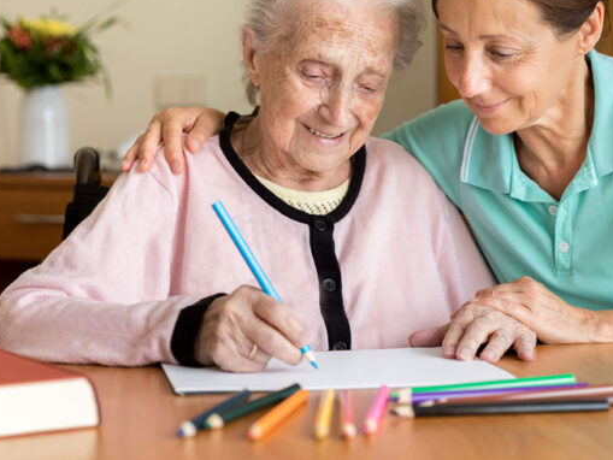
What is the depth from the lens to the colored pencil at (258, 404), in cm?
84.6
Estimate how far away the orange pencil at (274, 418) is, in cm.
82.6
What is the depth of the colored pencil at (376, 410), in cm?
82.8
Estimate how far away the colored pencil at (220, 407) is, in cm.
82.4
